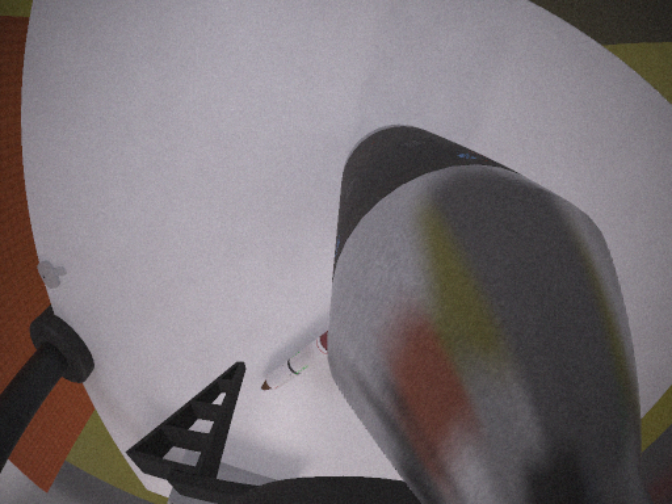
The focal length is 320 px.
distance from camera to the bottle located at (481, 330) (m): 0.034
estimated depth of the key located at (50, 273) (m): 0.214
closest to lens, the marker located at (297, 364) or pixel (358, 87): pixel (358, 87)
